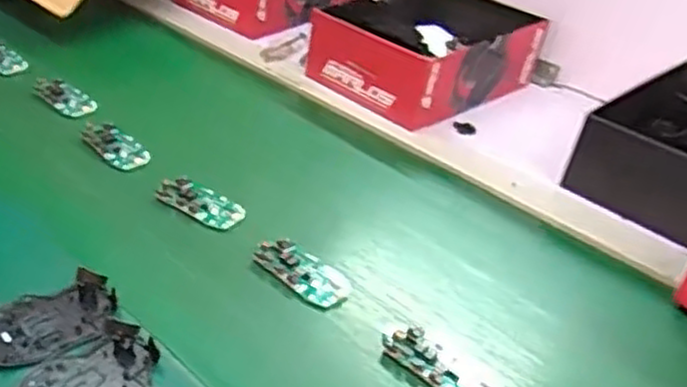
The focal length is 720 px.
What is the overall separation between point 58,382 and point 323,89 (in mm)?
557

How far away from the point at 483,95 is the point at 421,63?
129 millimetres

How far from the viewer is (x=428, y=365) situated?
57.6cm

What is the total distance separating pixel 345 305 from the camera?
0.631m

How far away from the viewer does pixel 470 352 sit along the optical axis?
23.88 inches

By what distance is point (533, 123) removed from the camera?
93.5 centimetres

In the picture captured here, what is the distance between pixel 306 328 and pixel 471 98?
17.49 inches

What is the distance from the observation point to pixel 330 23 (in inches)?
36.01

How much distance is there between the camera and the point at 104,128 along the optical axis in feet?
2.660

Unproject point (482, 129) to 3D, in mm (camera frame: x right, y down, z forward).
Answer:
(159, -73, 922)

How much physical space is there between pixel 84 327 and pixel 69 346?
0.078ft

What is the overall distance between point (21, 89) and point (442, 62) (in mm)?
517

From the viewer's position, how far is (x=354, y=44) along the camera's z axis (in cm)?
90.5

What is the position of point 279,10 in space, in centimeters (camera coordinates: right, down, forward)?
(-9.9, -26.4, 108.3)

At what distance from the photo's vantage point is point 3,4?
111.5 centimetres

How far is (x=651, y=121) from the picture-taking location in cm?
88.5

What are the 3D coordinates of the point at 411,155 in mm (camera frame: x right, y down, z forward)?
(75, -43, 897)
